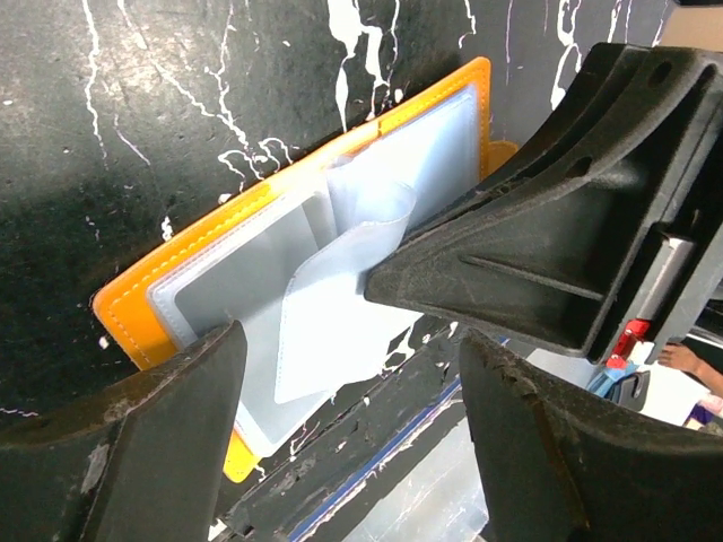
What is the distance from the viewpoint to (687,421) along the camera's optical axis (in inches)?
103.20

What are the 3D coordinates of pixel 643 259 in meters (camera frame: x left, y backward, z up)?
(-0.089, -0.154, 0.004)

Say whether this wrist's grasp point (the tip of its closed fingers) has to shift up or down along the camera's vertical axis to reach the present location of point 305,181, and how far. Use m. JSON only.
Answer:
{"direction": "up", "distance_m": 0.047}

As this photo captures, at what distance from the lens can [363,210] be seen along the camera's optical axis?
0.162m

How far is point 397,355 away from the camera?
253 mm

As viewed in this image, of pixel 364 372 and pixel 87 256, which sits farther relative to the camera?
pixel 364 372

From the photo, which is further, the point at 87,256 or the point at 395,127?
the point at 395,127

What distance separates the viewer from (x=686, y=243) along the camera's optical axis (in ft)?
0.489

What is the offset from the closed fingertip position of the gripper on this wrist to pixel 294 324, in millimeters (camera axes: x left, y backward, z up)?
(19, -18, 1)

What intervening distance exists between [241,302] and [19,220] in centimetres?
6.4

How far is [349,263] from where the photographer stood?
0.544 ft

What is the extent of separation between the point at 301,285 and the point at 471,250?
5.8cm

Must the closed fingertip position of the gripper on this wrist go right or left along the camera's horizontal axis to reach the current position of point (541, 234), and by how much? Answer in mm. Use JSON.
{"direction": "right", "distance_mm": 64}

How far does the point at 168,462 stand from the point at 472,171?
16.3 centimetres

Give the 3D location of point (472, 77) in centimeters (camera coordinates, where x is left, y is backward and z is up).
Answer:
(-4.2, -18.6, 7.4)

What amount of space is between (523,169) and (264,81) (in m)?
0.096

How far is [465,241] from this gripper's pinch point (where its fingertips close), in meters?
0.051

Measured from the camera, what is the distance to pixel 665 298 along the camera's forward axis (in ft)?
0.522

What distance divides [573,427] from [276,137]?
0.351 feet

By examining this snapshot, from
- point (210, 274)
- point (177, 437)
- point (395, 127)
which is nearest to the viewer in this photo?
point (177, 437)

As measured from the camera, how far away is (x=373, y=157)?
6.39 inches

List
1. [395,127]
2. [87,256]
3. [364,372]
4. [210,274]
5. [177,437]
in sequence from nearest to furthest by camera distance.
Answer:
[177,437], [87,256], [210,274], [395,127], [364,372]

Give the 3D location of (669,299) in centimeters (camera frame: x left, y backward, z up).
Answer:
(-10.0, -15.9, -0.9)

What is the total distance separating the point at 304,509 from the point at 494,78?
235 mm

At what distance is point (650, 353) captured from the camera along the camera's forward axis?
6.45 inches

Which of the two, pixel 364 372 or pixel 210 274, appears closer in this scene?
pixel 210 274

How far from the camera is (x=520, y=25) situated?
201 millimetres
